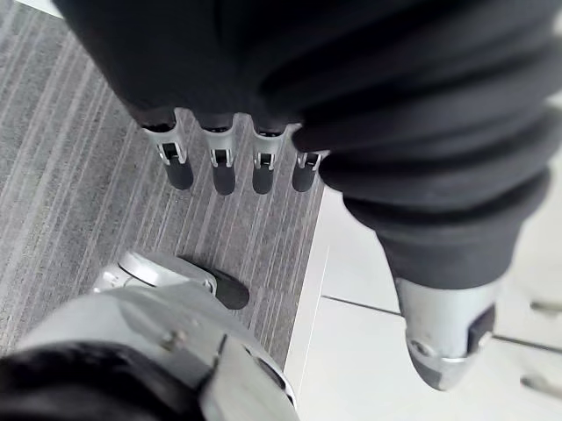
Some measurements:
Question: how far away is pixel column 450, row 37 from the camera in this shot
(A) 43 mm (B) 72 mm (C) 121 mm (D) 203 mm
Answer: (A) 43 mm

Question: Please report the distance between the lens and pixel column 340, row 304.
(A) 539 mm (B) 1104 mm (C) 4639 mm (D) 2263 mm
Answer: (A) 539 mm

Question: Pixel column 408, row 207 and pixel column 372, row 337: which of them is farther from the lens?
(A) pixel column 372, row 337 (B) pixel column 408, row 207
Answer: (A) pixel column 372, row 337

Question: Has pixel column 16, row 265 got more than 300 mm of space between it and the camera?
(A) Yes (B) No
Answer: (A) Yes

Question: What's the as-the-crow-flies distance from pixel column 408, row 207 to pixel column 372, row 337?
(A) 419 mm (B) 218 mm
Answer: (A) 419 mm

Question: Any idea how far pixel column 16, row 265 is from pixel column 340, row 123?
(A) 1149 mm (B) 647 mm
Answer: (B) 647 mm

Question: Could you estimate how far pixel column 340, row 123 is from the camera?
(A) 37 mm (B) 62 mm (C) 104 mm (D) 173 mm
Answer: (B) 62 mm

Question: Quick check: how far is pixel column 340, row 304 from pixel column 201, row 69?
(A) 1033 mm (B) 531 mm
Answer: (B) 531 mm

